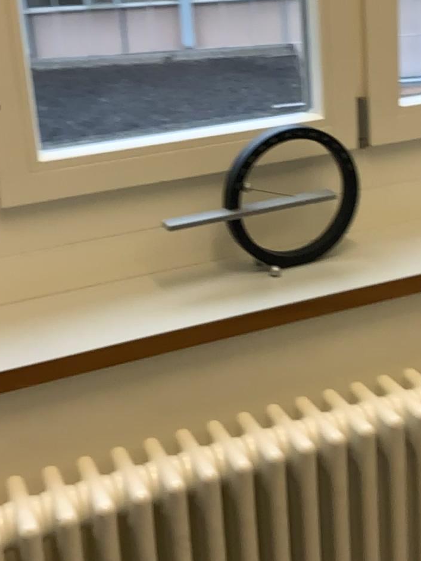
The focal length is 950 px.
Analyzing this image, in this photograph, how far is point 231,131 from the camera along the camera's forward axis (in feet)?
4.93

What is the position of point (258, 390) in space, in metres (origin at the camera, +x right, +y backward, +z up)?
(0.07, -1.45, -0.16)

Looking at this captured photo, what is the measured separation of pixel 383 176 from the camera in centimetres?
166

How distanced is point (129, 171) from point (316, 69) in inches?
13.8

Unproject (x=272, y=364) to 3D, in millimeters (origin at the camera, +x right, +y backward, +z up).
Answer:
(92, -1447, -124)

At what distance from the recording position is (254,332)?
4.64ft

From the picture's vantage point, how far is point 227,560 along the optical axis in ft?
4.54

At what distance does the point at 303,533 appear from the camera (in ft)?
4.57

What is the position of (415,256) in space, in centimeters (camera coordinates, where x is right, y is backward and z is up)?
(32, -151, 4)

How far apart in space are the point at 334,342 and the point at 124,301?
0.33m

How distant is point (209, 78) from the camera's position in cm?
407

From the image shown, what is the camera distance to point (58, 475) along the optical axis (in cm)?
130

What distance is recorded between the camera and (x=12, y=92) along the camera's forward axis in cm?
136

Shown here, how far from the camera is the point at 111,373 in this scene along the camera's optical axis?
53.5 inches
